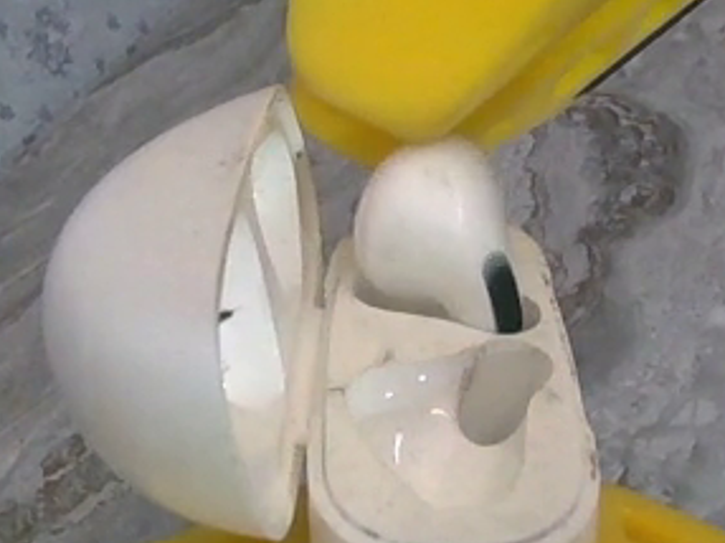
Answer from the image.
If this photo were rotated 90 degrees clockwise, would the lid @ <183, 275> end up above or below the seated earbud @ <432, 219>? Answer: Above.
Which sits closer to the frame's right border: the seated earbud @ <432, 219> or the lid @ <183, 275>? Answer: The seated earbud.
